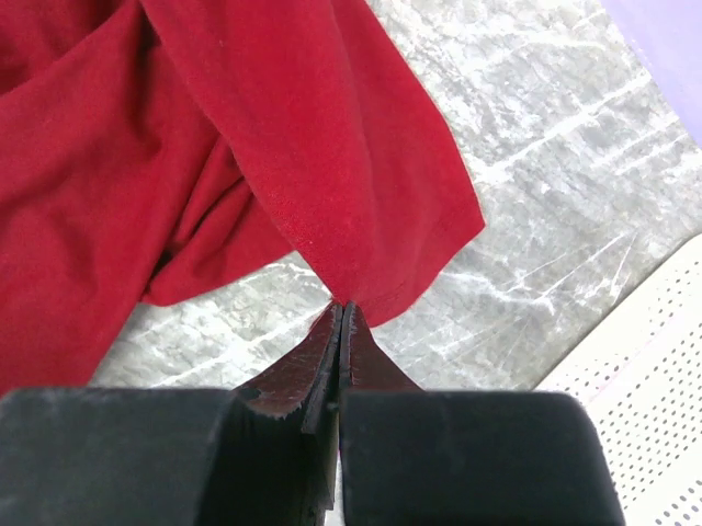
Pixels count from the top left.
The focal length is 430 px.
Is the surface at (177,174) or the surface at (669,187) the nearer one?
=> The surface at (177,174)
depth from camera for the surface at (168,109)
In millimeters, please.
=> Approx. 284 mm
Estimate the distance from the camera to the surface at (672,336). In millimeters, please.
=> Approx. 395 mm
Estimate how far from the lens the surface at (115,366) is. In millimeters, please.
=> Approx. 313 mm
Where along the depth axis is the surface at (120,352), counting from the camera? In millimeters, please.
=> Approx. 312 mm
